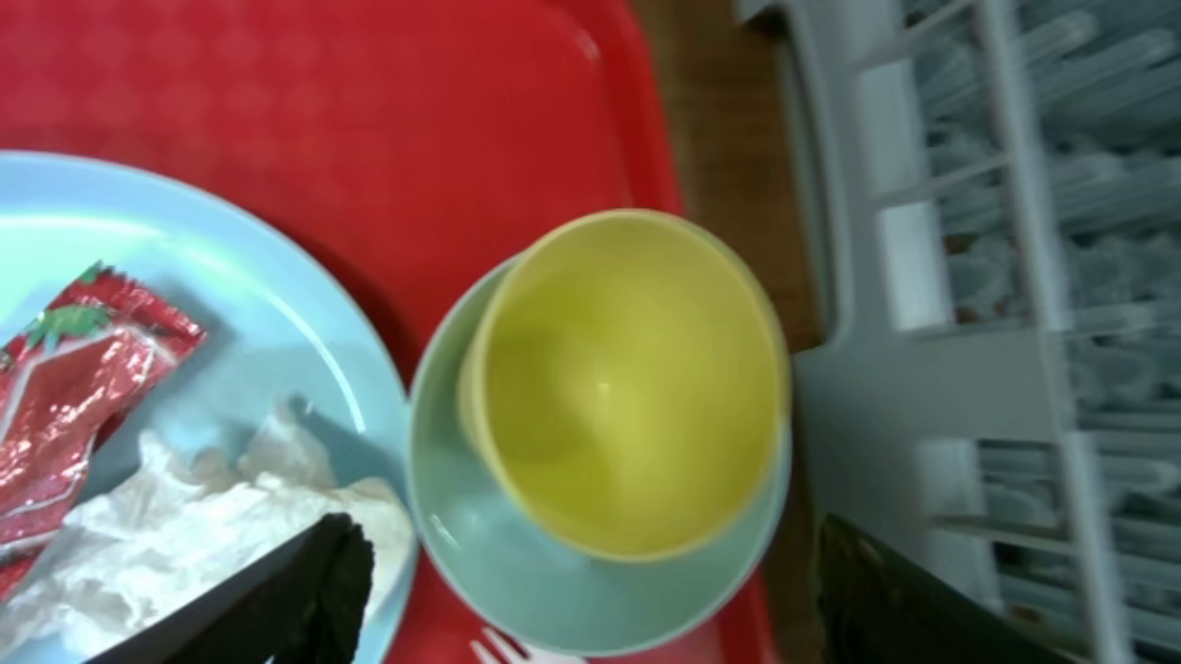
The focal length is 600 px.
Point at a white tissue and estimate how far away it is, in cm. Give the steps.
Position in the image: (161, 537)
Endpoints: (47, 552), (400, 502)
Apparent size = √((400 - 47)² + (552 - 502)²) = 357 px
True size ≈ 8.1 cm
Distance from the camera = focal length × true size / apparent size = 600 × 8.1 / 357 = 13.6 cm
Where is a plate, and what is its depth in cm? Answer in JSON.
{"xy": [93, 211], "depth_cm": 16.0}
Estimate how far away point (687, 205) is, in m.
0.25
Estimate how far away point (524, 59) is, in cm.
22.9
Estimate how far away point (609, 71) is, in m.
0.24
